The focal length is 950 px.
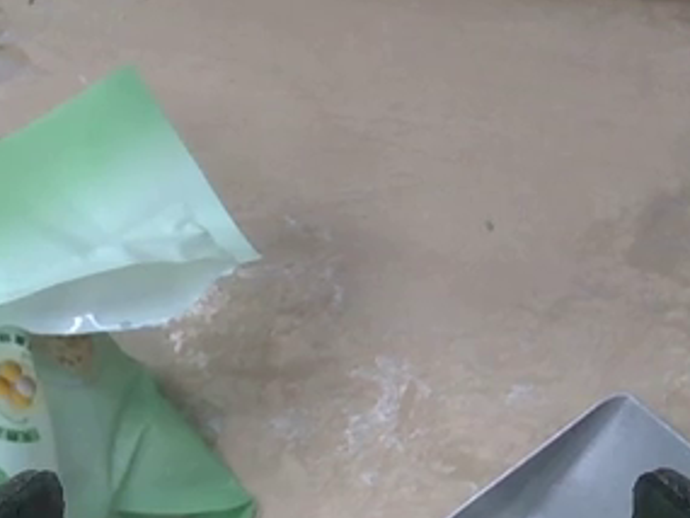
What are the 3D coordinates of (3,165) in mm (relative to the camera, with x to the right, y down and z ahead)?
(-119, -32, 338)

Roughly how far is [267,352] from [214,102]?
0.420 feet

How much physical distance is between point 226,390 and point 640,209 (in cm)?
19.3

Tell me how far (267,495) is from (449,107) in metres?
0.192

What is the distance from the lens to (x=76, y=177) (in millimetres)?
342

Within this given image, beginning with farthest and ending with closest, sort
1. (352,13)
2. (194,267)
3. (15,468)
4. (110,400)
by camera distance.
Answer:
(352,13)
(110,400)
(194,267)
(15,468)

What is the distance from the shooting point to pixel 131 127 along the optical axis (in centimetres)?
35.0

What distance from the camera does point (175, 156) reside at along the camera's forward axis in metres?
0.352

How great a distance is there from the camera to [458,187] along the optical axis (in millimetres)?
427

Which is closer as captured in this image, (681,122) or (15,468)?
(15,468)

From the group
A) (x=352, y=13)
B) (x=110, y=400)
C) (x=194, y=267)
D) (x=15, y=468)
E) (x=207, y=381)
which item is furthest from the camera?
(x=352, y=13)

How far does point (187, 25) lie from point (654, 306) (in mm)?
260

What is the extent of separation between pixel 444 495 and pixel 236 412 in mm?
95

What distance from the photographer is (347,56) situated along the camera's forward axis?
0.462 metres

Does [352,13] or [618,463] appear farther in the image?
[352,13]

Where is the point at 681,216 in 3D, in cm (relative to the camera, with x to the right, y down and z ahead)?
(14.3, -1.7, 40.7)

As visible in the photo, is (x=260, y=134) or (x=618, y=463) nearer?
(x=618, y=463)

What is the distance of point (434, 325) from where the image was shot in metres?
0.404

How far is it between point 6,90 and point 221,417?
0.675 feet

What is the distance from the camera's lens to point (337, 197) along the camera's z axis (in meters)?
0.434

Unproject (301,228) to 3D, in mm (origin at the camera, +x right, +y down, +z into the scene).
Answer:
(-19, -13, 431)

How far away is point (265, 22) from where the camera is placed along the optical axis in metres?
0.476

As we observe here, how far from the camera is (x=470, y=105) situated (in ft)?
1.451
